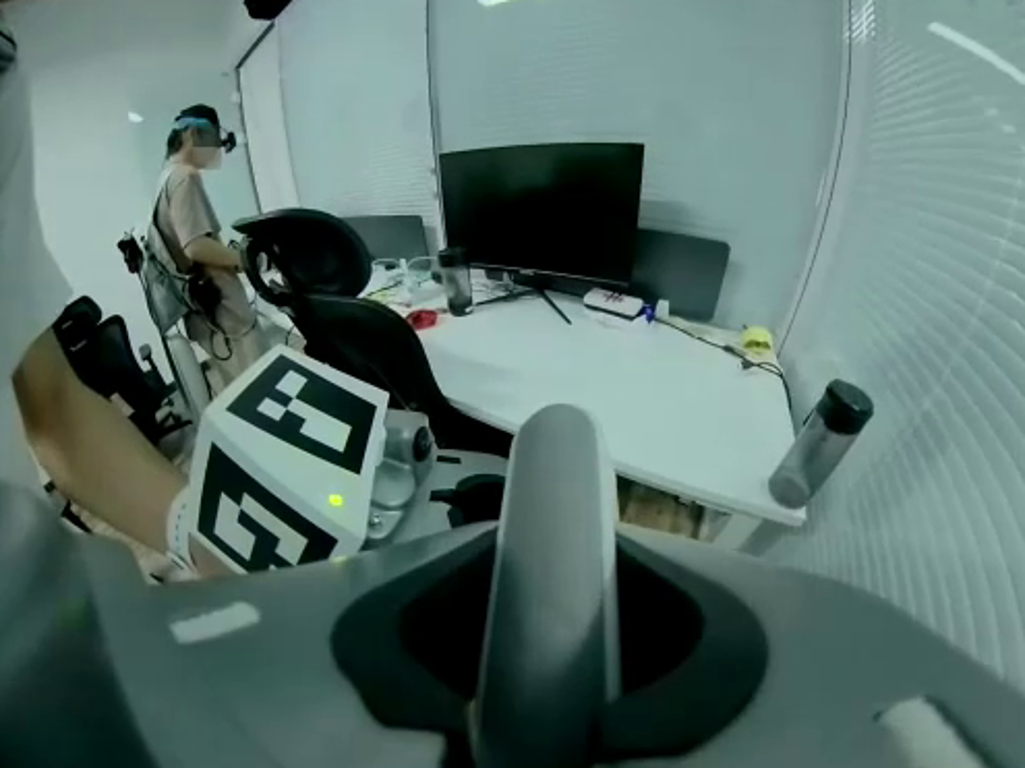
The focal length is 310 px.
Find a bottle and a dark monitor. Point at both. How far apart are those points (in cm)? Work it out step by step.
Bottle: pixel (812, 464), depth ≈ 35.5 cm
Dark monitor: pixel (549, 210), depth ≈ 79.9 cm
Difference in the image plane ≈ 67.7 cm
Depth difference = 79.9 - 35.5 = 44.4 cm
Straight-line distance = √(difference in the image plane² + depth difference²) = √(67.7² + 44.4²) = 81.0 cm
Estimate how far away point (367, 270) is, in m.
0.43
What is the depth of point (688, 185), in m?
0.75
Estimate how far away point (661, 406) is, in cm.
59.7
